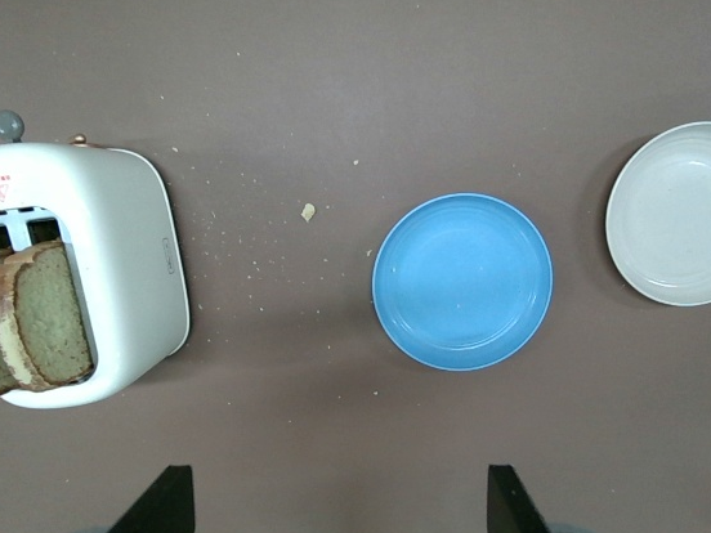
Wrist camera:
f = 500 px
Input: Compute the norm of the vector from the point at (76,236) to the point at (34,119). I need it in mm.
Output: Roughly 229mm
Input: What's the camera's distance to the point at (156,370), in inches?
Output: Roughly 23.3in
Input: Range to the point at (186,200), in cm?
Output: Roughly 56.0cm
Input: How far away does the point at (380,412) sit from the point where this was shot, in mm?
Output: Roughly 593mm
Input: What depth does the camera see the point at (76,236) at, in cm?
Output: Roughly 40.8cm
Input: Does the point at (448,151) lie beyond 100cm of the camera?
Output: No
